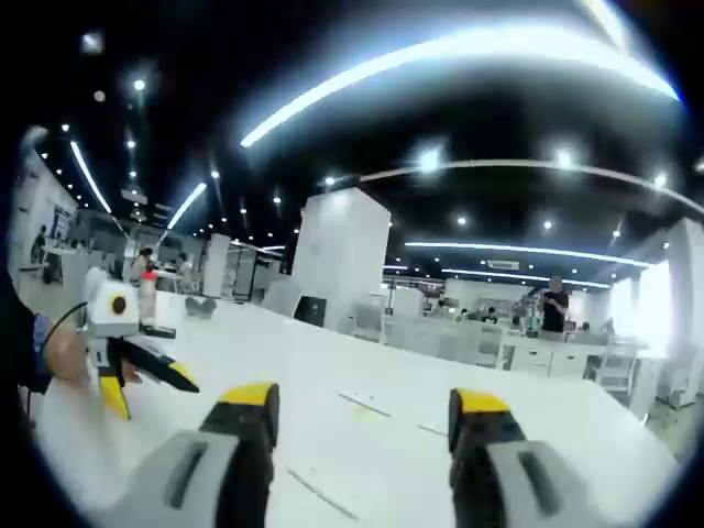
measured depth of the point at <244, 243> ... 5.03 m
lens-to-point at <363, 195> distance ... 2.95 m
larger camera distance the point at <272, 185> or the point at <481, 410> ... The point at <272, 185>
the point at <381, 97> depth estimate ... 1.68 m
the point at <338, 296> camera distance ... 2.63 m
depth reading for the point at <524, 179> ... 2.31 m
